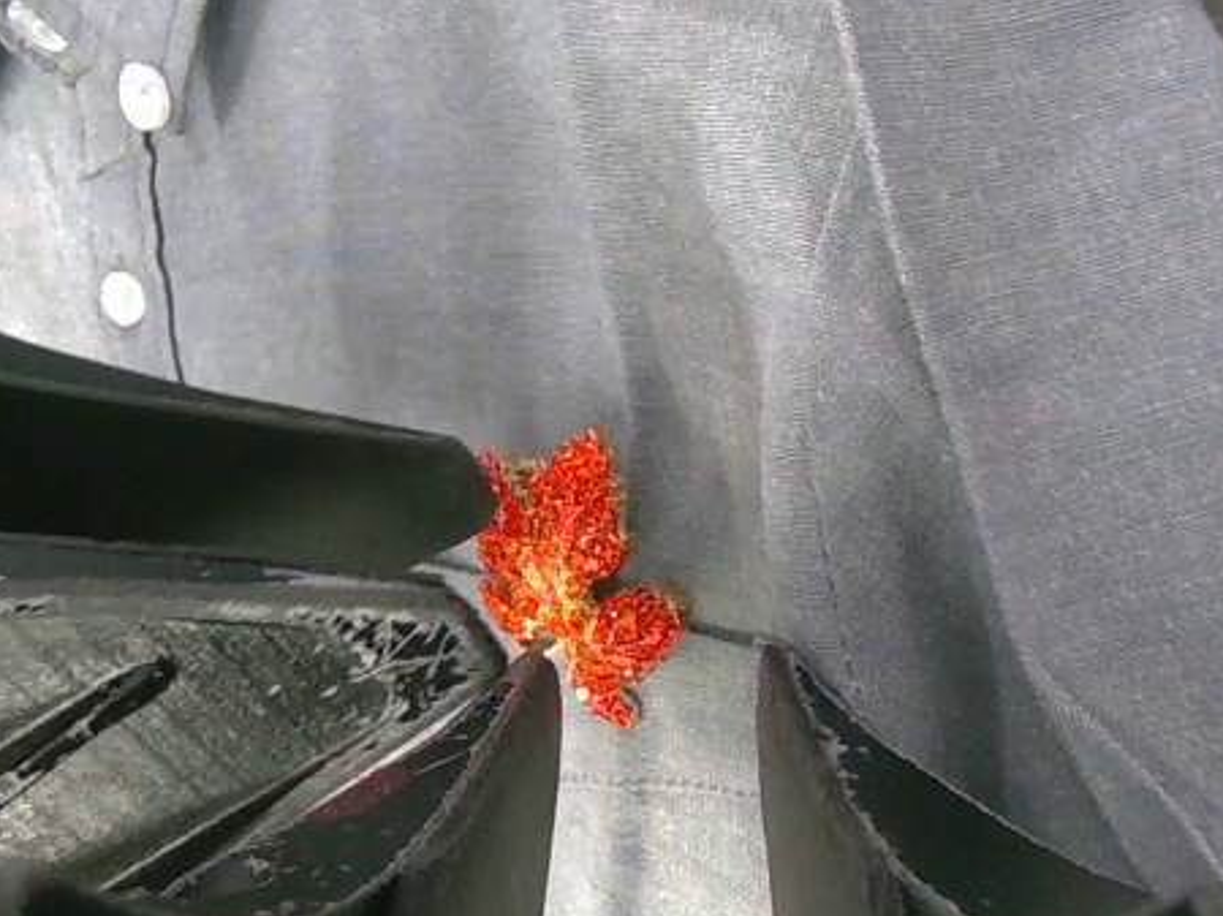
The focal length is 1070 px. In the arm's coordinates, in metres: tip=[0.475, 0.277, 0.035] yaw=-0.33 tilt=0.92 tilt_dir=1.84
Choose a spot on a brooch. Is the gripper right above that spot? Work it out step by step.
Brooch: pixel (563, 569)
Where the gripper would land: (687, 653)
Error right in the image ≈ -0.019 m
Error up in the image ≈ 0.012 m
Image right, in the arm's axes = (cos(yaw), sin(yaw)) = (cos(-0.33), sin(-0.33)) = (0.946, -0.324)
Image up, in the arm's axes = (-sin(yaw), cos(yaw)) = (0.324, 0.946)
Move = error right × image right + error up × image up = -0.019 × (0.946, -0.324) + 0.012 × (0.324, 0.946) = (-0.014, 0.018) m
Target = tip + move = (0.475, 0.277) + (-0.014, 0.018) = (0.461, 0.295) m
Distance to move = √((-0.014)² + 0.018²) = 0.023 m
Lined up (within 0.02 m)? 0.023 ≥ 0.02, so no
